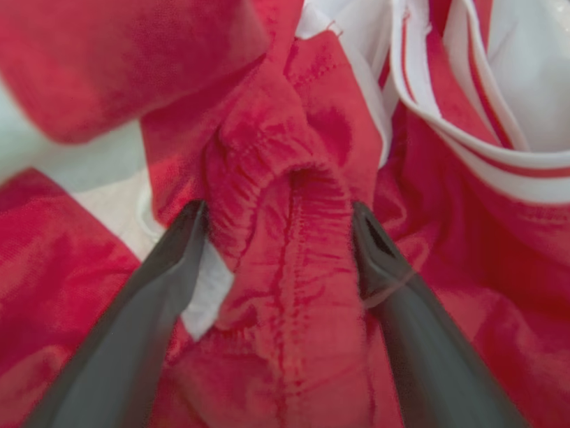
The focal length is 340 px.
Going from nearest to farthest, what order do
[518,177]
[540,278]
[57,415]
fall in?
[57,415] < [518,177] < [540,278]

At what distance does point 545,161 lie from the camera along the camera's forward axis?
84mm

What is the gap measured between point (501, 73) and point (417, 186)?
5.8cm

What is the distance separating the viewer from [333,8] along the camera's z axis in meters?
0.136

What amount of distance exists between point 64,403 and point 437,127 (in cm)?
10.5

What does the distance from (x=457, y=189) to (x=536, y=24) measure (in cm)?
7.8

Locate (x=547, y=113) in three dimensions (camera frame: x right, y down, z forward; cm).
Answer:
(9.4, -3.6, 12.2)

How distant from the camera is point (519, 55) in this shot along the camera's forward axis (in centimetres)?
12.5

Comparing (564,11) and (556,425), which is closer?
(556,425)

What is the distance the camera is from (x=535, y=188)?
89 mm

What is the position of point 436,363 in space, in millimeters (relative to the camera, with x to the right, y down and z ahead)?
(28, 27, 65)

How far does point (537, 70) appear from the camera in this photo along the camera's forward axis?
0.406ft

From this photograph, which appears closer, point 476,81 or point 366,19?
point 476,81

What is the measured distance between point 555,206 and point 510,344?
1.90 inches

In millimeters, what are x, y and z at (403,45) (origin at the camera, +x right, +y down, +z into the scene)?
(35, -49, 98)

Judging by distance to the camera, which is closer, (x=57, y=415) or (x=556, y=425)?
(x=57, y=415)

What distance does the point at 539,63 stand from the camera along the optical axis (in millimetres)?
123

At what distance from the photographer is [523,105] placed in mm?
125

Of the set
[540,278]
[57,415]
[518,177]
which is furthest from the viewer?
[540,278]

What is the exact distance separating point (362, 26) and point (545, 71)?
6.9cm

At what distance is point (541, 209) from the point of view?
3.66 inches

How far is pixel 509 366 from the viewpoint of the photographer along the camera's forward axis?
4.35 inches

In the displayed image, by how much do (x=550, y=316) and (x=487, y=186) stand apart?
0.174ft
